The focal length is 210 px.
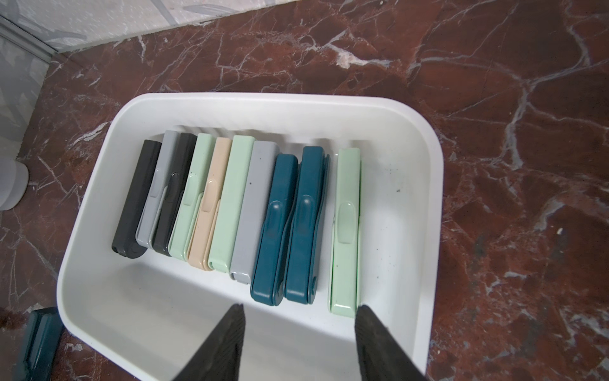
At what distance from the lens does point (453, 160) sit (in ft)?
0.69

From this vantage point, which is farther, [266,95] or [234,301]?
[234,301]

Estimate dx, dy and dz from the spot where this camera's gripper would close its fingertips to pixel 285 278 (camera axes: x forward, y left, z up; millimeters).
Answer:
(106, 12, -25)

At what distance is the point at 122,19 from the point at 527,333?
2.362ft

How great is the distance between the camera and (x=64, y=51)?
0.50 m

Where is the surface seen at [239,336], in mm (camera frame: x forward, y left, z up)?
(88, 24, -55)

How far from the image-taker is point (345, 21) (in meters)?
0.28

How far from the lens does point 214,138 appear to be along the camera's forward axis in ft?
0.85

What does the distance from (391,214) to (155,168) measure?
288mm

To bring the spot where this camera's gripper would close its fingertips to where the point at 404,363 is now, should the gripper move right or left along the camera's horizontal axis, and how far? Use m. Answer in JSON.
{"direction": "right", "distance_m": 0.031}

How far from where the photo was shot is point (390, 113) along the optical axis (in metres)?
0.16

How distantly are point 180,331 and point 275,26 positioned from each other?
15.26 inches

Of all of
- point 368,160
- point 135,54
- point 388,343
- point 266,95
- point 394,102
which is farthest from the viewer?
point 135,54

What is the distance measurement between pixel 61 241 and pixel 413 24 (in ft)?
1.96

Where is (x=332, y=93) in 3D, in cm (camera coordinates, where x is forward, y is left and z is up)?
(26.3, -4.3, 11.3)

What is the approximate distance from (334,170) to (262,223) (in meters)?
0.10

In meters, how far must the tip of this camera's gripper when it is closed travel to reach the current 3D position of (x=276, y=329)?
0.16

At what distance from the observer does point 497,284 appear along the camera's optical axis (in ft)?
0.60

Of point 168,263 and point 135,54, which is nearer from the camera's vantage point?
point 168,263

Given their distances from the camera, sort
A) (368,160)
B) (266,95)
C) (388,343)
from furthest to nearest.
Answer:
1. (368,160)
2. (266,95)
3. (388,343)

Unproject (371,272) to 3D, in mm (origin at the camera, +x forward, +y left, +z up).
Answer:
(209, -73, -74)

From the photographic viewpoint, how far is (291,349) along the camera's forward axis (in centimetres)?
21.6

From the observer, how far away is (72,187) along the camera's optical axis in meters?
0.38

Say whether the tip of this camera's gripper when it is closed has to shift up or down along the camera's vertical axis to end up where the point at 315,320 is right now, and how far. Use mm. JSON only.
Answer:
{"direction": "down", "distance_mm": 70}

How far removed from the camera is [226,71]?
1.055 ft

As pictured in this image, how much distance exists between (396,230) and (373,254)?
1.23 inches

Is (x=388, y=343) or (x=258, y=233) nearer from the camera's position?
(x=388, y=343)
